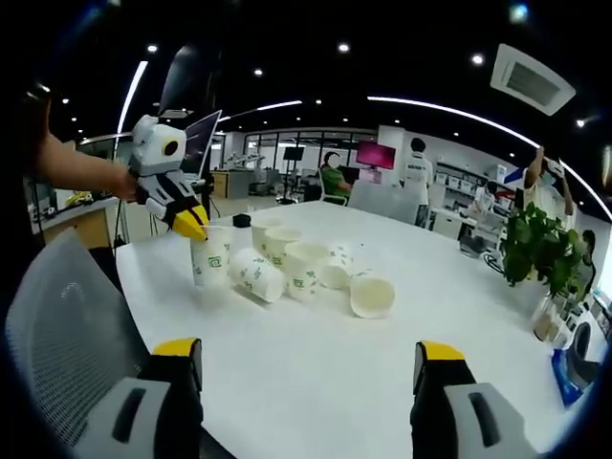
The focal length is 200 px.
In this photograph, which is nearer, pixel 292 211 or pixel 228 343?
pixel 228 343

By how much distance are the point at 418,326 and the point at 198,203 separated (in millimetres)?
393

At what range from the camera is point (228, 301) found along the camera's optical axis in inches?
11.64

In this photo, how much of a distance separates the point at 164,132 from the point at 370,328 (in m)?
0.411

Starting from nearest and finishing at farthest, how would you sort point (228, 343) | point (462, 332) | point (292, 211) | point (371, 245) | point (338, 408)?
point (338, 408) → point (228, 343) → point (462, 332) → point (371, 245) → point (292, 211)

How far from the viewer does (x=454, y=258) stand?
59.1 centimetres

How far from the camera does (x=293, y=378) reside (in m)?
0.189

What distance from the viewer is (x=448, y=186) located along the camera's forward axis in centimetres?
357.4

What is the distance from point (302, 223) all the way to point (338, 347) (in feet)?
1.809

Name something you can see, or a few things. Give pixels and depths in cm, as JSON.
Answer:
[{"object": "bench", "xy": [315, 362], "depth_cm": 21.3}, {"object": "cup", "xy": [210, 260], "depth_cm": 24.5}, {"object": "cups", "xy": [308, 271], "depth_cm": 31.2}]

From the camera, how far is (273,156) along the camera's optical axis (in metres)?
5.008

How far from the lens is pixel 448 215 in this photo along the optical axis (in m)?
2.260

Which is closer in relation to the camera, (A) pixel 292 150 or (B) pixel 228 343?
(B) pixel 228 343

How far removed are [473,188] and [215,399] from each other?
5153 millimetres

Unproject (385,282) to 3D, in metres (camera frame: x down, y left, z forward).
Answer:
(0.062, -0.124, 0.291)

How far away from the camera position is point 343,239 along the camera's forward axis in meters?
0.629

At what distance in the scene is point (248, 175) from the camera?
14.709 ft

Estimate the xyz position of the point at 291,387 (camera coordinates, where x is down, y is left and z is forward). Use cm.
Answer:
(15.7, 1.6, 17.6)
